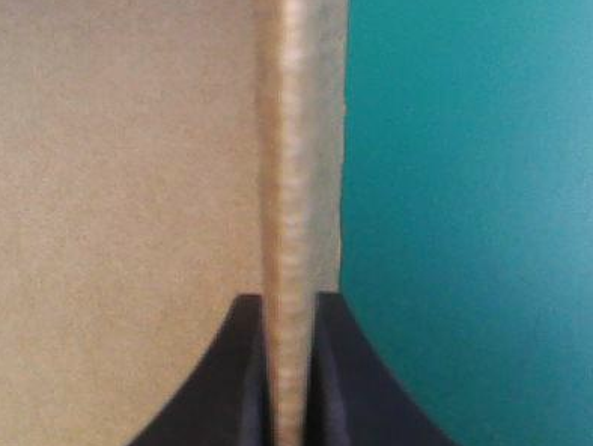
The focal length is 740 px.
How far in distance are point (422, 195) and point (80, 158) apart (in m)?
0.24

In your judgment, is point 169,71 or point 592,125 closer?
point 169,71

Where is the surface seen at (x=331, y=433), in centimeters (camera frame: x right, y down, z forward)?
(0.4, 2.2, 8.3)

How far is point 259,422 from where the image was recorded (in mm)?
88

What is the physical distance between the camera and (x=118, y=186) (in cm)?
19.0

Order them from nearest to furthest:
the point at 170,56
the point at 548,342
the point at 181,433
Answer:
the point at 181,433 < the point at 170,56 < the point at 548,342

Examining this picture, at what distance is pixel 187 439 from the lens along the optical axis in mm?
80

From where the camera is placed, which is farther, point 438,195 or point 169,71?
point 438,195

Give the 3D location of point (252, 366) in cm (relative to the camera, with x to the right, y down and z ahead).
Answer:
(-0.6, 1.8, 9.5)

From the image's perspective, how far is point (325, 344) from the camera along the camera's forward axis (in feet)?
0.33

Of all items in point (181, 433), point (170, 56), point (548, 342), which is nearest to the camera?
point (181, 433)

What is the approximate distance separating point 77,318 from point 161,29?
0.266ft

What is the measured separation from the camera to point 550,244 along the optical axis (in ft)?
1.19

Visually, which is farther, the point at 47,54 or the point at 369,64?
the point at 369,64

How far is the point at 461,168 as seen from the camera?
1.289ft

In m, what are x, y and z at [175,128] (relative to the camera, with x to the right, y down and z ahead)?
(-0.030, -0.023, 0.183)

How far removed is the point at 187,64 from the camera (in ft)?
0.58

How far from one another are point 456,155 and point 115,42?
25.3 centimetres

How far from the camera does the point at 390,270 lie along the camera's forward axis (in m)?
0.40

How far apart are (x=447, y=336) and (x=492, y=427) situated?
0.04m

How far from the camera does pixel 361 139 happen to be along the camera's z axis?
1.393ft

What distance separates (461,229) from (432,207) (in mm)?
20
